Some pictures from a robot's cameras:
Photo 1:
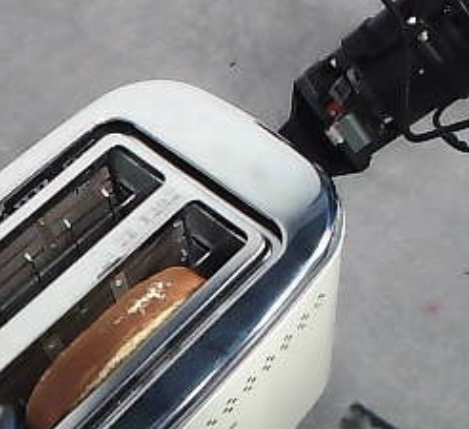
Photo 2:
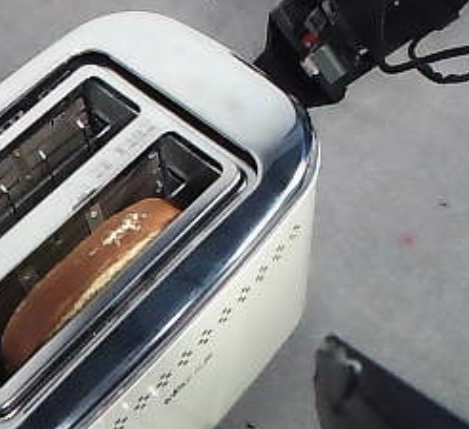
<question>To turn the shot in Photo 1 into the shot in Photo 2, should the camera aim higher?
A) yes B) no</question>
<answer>B</answer>
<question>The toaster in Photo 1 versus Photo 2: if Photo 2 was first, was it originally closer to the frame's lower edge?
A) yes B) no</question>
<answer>B</answer>
